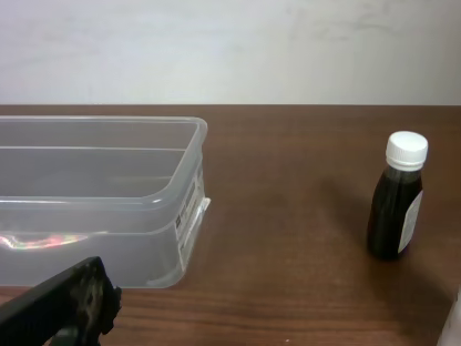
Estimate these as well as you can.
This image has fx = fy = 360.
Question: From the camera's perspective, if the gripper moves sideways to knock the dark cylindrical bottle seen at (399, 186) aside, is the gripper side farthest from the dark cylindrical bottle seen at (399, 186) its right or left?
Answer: Left.

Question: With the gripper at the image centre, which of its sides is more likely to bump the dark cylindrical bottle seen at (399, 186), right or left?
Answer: Right.

